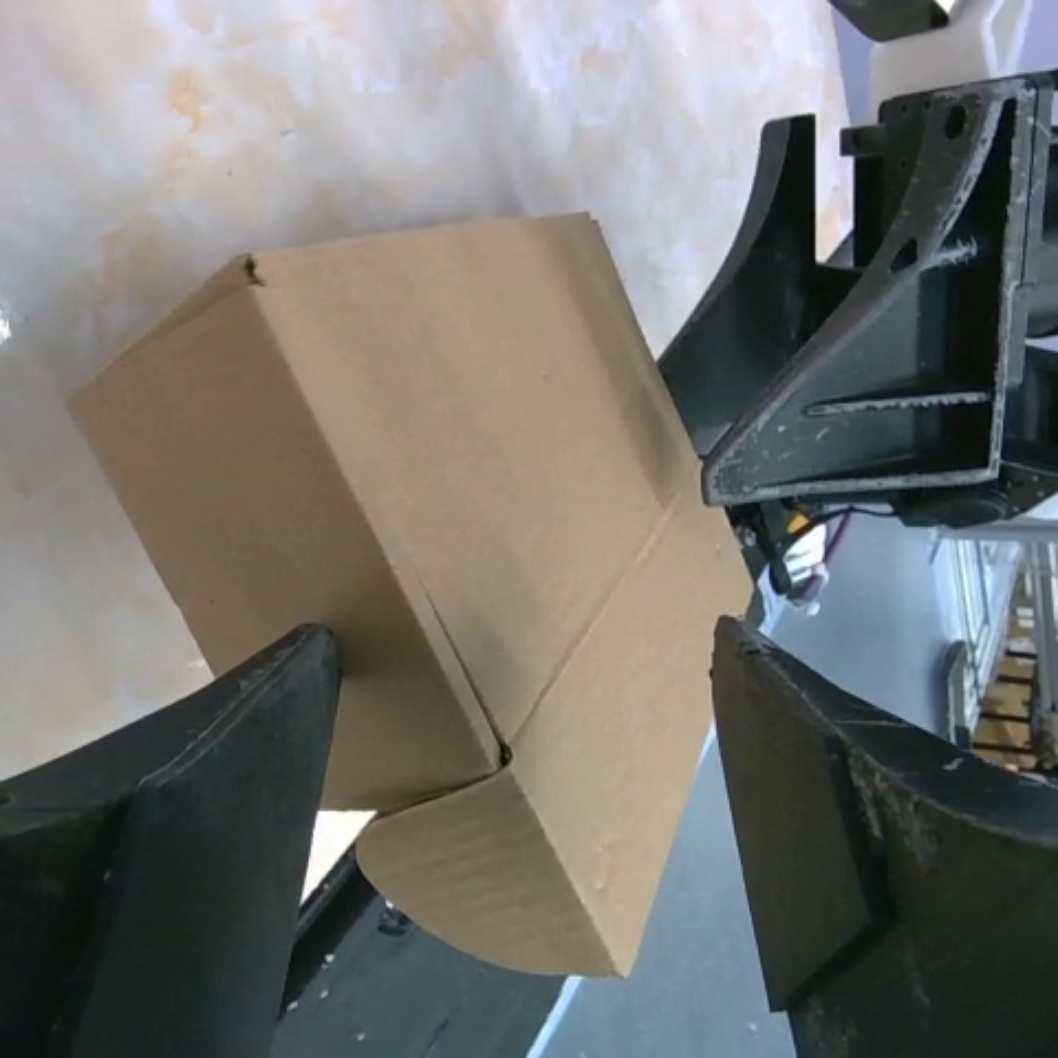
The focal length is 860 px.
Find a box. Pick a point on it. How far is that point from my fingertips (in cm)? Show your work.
Where the fingertips would meet: at (521, 641), depth: about 14.9 cm
Box: at (408, 439), depth: about 15.4 cm
Ahead = object depth - fingertip depth = 15.4 - 14.9 = 0.5 cm
Right of the fingertips: about -2.0 cm
Down from the fingertips: about -3.5 cm
Total distance = sqrt(ahead^2 + right^2 + down^2) = sqrt(0.5^2 + (-2.0)^2 + (-3.5)^2) = 4.1 cm
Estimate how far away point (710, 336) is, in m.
0.30
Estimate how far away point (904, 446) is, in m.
0.24
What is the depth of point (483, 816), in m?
0.15
